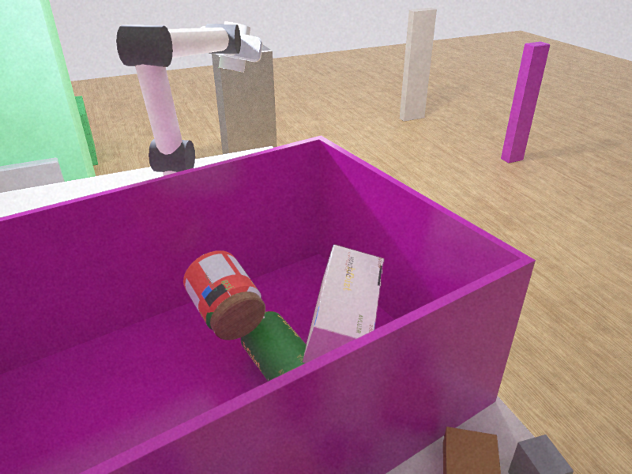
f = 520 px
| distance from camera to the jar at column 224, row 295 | 0.625 metres |
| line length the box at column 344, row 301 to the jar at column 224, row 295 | 0.147 metres |
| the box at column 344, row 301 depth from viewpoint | 0.598 metres |
